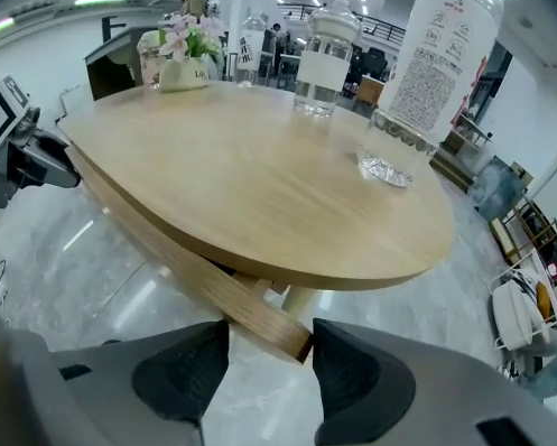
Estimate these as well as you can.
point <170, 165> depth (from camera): 96 mm.
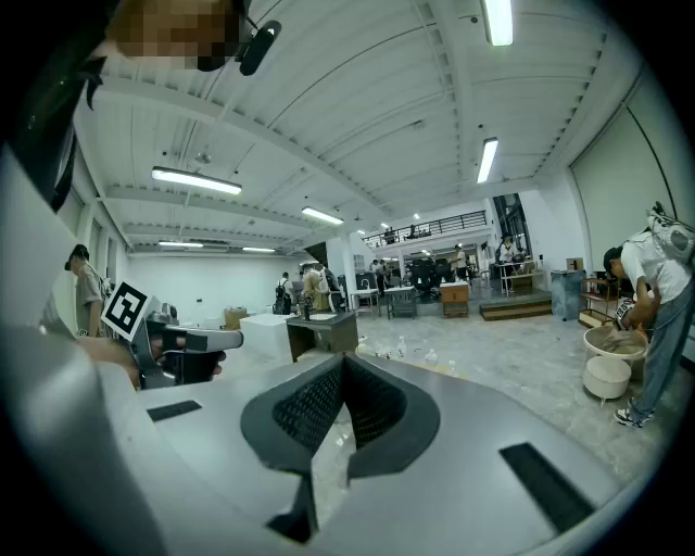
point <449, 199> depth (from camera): 3314 mm.
